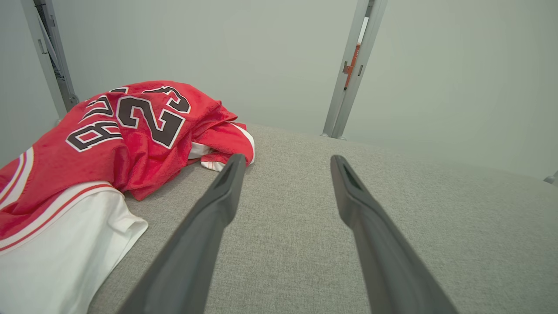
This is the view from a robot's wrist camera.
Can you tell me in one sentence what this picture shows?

A red and white jersey with black lettering and numbers lies crumpled on a grey surface in front of pale panels, with two dark gripper fingers reaching in from the bottom.

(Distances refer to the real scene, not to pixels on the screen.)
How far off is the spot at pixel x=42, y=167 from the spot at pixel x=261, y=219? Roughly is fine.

22 centimeters

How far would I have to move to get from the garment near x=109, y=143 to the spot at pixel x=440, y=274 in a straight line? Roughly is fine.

37 centimeters

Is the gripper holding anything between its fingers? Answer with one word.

No

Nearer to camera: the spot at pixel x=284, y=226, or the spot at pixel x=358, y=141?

the spot at pixel x=284, y=226

